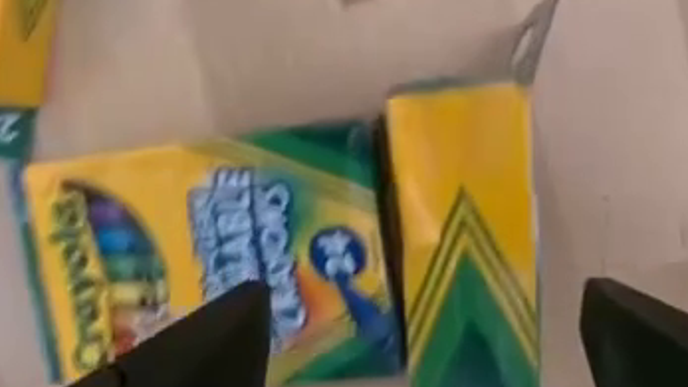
Tell me how far into the scene the on-edge box at (474, 292) sits, measured from the camera. I need it in cm. Number only. Answer: 12.7
Tell me how far into the scene the point at (651, 171) sits, measured from the camera. I need it in cm. Number only. Answer: 18.5
Tell me how far into the scene the point at (324, 328) sits, measured from the camera. I need it in cm. Number only. Answer: 17.3
Tell me how far into the scene the point at (254, 22) sits, measured from the camera. I need it in cm. Number only. Answer: 19.1
Tell me how far into the scene the point at (88, 257) sits, measured from the camera. I need it in cm. Number only. Answer: 17.9
Tell me how far into the scene the point at (42, 56) sits, measured from the camera. I need it in cm. Number only. Answer: 19.5
Judging from the image, how far is the point at (651, 171) from the on-edge box at (474, 292), in cm? Number only. Answer: 9.1
Work out how far the point at (393, 336) is from the point at (254, 22). I need it in cm. Number only. Answer: 9.9
